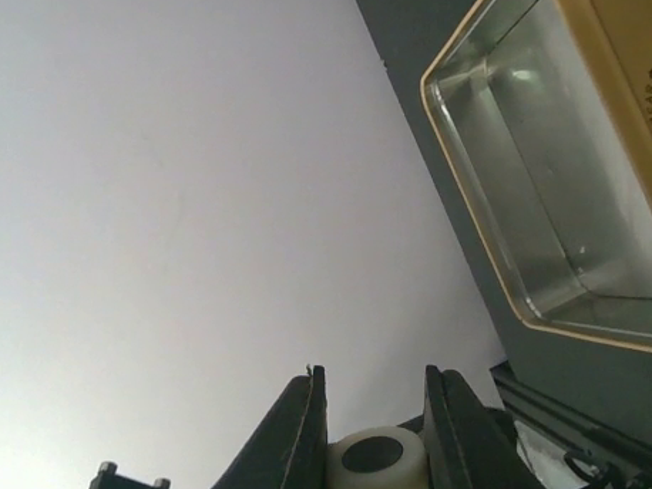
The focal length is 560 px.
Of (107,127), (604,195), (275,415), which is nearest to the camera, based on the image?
(275,415)

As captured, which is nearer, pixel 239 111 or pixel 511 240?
pixel 511 240

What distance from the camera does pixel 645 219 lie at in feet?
0.952

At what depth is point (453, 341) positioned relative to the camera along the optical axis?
2.303 ft

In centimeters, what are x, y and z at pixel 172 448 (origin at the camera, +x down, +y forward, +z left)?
(23.4, 66.6, 17.5)

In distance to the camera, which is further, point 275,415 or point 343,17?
point 343,17

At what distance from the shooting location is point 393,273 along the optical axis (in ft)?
2.286

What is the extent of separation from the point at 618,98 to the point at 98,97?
617mm

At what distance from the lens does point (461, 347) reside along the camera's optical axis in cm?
70.3

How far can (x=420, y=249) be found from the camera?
0.701 meters

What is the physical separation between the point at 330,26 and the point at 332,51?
0.034m

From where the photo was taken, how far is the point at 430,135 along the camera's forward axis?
56.6 cm

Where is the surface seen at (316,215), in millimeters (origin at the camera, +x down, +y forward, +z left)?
(-37, 690, 11)

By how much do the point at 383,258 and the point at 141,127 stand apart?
0.334 metres

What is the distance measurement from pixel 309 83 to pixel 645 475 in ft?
1.763

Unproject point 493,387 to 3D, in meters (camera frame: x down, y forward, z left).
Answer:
(0.180, 0.703, -0.211)

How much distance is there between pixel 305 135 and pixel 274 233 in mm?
128

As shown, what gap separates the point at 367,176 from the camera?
0.697 meters

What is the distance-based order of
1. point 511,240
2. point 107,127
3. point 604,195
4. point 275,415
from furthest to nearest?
point 107,127 → point 511,240 → point 604,195 → point 275,415

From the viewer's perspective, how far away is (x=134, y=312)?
66.7cm

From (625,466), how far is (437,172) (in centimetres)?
32.3

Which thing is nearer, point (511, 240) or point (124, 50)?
point (511, 240)

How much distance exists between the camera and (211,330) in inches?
26.58
